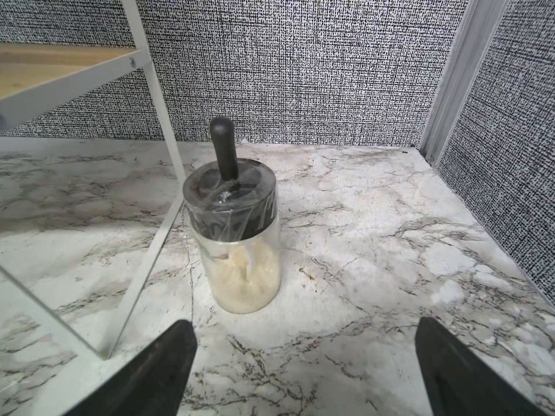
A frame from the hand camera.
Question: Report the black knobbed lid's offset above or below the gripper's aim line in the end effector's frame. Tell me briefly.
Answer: 2.7 cm up.

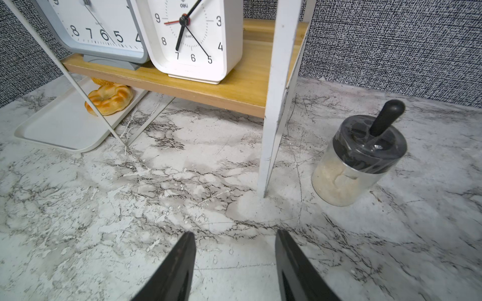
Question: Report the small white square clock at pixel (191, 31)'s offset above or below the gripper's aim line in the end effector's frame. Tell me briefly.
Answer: 10.6 cm up.

